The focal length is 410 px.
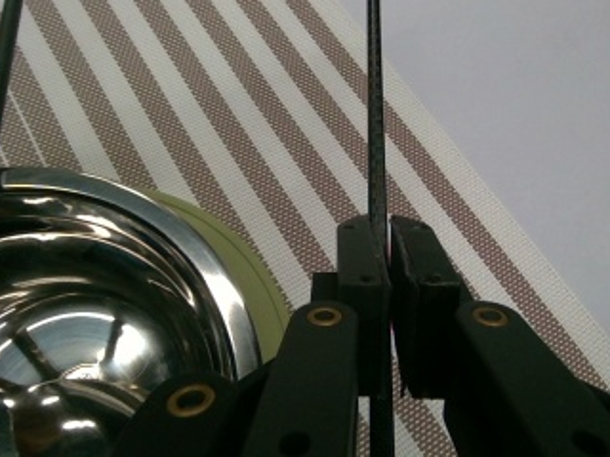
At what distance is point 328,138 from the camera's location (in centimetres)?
19.1

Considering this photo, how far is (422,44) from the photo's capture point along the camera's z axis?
213mm

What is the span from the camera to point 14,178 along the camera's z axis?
4.89 inches

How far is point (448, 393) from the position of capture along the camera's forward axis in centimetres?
7.5

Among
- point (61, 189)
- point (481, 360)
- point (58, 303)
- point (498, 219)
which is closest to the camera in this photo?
point (481, 360)

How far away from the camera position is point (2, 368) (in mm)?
148

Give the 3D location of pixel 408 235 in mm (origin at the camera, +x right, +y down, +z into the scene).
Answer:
(23, 1, 91)

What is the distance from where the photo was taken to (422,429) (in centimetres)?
14.9

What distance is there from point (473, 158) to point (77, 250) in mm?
166

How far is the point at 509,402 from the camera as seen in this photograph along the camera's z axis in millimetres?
50

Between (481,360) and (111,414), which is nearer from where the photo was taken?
(481,360)

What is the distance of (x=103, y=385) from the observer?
0.454 ft

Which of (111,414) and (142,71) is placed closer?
(111,414)

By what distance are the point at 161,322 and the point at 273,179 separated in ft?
0.243

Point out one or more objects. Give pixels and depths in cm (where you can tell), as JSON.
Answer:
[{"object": "shiny steel bowl", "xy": [84, 315], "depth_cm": 15.3}, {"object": "striped mat", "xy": [256, 122], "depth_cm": 19.3}, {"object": "thin black rod", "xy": [376, 143]}]

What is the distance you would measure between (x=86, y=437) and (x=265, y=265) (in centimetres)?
7.9

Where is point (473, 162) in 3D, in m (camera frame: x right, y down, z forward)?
(0.080, -0.031, 0.189)

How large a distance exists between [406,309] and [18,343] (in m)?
0.140
